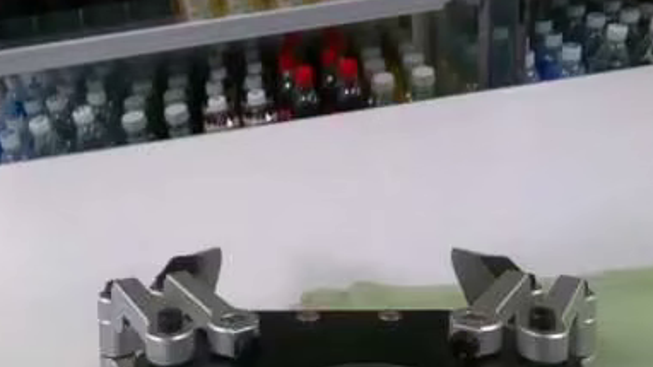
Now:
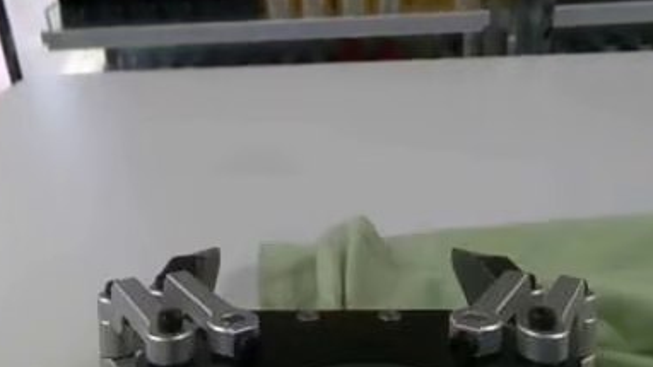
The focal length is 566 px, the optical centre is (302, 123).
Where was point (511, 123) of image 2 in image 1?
[631, 241]
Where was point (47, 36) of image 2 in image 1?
out of view
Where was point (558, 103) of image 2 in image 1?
out of view
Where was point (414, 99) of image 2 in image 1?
[450, 196]
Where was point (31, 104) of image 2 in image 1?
out of view
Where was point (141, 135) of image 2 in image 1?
out of view
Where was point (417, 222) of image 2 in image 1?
out of view
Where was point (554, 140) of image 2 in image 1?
out of view
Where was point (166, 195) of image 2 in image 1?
out of view
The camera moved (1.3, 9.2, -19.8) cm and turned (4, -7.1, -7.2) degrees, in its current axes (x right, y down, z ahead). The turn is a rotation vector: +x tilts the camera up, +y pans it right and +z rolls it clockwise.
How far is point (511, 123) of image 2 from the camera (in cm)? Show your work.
Match in image 1: (631, 241)
Lens distortion: small
Without the rotation = (631, 241) rotated by (-4, 7.1, 7.2) degrees = (718, 345)
Parallax in y = 345 − 123 = 222 px
Pixels from centre = 345 − 123 = 222 px
Depth = (focal length × move down − pixels from centre × move ahead) / parallax = (566 × 9.2 − 222 × (-19.8)) / 222 = (5207.2 − (-4395.6)) / 222 = 9602.8 / 222 = 43.3 cm
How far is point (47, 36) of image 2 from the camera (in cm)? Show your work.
Match in image 1: out of view, so can't triangulate
Depth ≈ 115.6 cm
